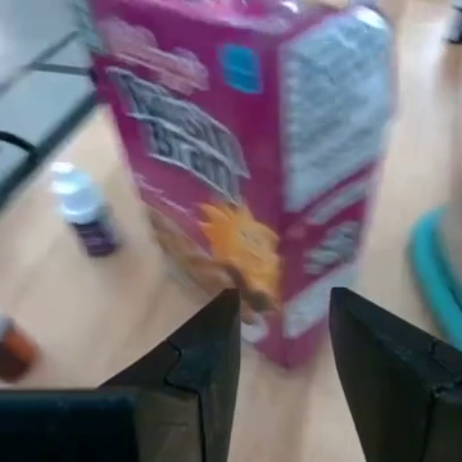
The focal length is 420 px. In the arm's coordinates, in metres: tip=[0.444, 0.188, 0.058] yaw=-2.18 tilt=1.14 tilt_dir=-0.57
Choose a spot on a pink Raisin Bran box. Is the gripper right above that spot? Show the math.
Pink Raisin Bran box: at (245, 91)
Spot straight below the gripper: (287, 396)
Error right in the picture ≈ -0.005 m
Error up in the picture ≈ 0.012 m
Picture right, in the arm's axes = (cos(yaw), sin(yaw)) = (cos(-2.18), sin(-2.18)) = (-0.572, -0.820)
Picture up, in the arm's axes = (-sin(yaw), cos(yaw)) = (0.820, -0.572)
Move = error right × picture right + error up × picture up = -0.005 × (-0.572, -0.820) + 0.012 × (0.820, -0.572) = (0.013, -0.003) m
Target = tip + move = (0.444, 0.188) + (0.013, -0.003) = (0.457, 0.185) m
Distance to move = √(0.013² + (-0.003)²) = 0.013 m
Lined up (within 0.02 m)? 0.013 < 0.02, so yes
